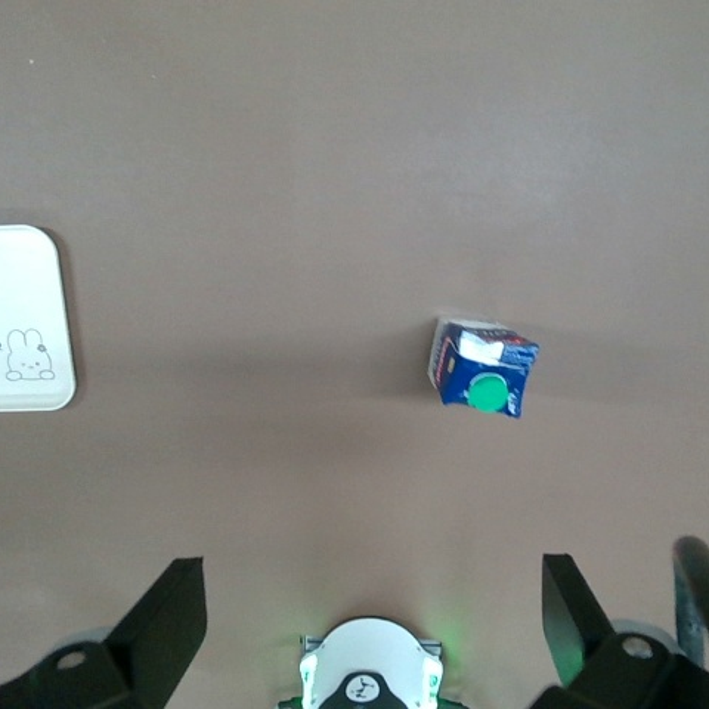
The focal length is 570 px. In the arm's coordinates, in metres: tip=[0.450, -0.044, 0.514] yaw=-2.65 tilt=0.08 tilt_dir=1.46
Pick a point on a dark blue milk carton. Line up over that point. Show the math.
Dark blue milk carton: at (482, 362)
Where the gripper would land: (417, 327)
Gap right in the image ≈ 0.058 m
Gap up in the image ≈ -0.003 m
Image right, in the arm's axes = (cos(yaw), sin(yaw)) = (cos(-2.65), sin(-2.65)) = (-0.882, -0.472)
Image up, in the arm's axes = (-sin(yaw), cos(yaw)) = (0.472, -0.882)
Move = gap right × image right + gap up × image up = 0.058 × (-0.882, -0.472) + (-0.003) × (0.472, -0.882) = (-0.053, -0.025) m
Target = tip + move = (0.450, -0.044) + (-0.053, -0.025) = (0.397, -0.069) m
Distance to move = √((-0.053)² + (-0.025)²) = 0.059 m
Lined up already (within 0.02 m)? 0.059 ≥ 0.02, so no
